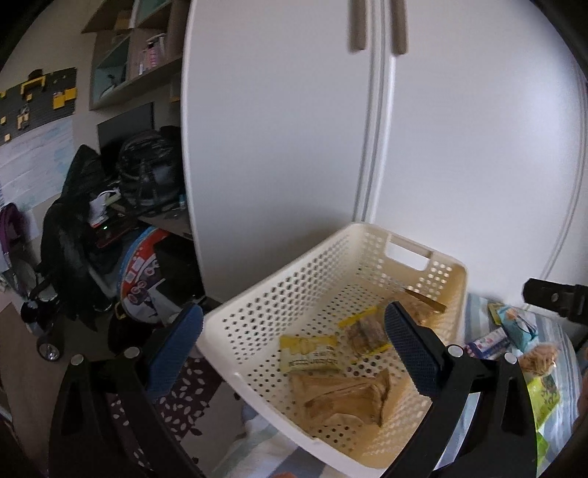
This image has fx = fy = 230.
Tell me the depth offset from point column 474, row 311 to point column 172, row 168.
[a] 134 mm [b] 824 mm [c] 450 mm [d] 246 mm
c
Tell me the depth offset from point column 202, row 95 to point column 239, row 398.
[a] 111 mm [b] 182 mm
a
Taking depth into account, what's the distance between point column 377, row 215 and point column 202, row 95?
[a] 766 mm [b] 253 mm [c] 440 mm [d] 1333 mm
c
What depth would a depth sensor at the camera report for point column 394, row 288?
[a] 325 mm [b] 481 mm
a
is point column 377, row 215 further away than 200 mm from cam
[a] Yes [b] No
a
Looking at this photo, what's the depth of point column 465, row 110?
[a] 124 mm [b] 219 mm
b
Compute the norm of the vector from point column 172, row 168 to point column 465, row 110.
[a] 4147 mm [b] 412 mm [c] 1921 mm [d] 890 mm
d
